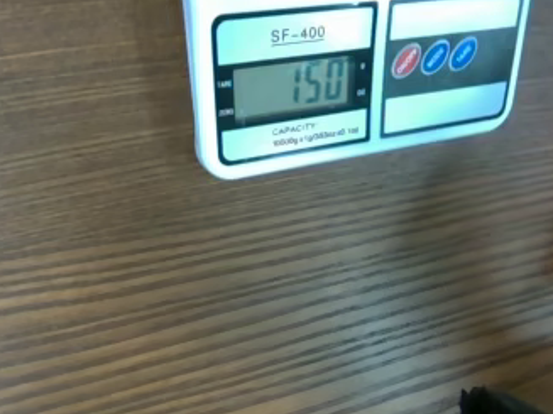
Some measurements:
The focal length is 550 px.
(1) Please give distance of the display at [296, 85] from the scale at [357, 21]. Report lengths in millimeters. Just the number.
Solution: 33
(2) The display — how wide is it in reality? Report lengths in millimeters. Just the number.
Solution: 18
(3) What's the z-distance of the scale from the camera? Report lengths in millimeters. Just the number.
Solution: 208
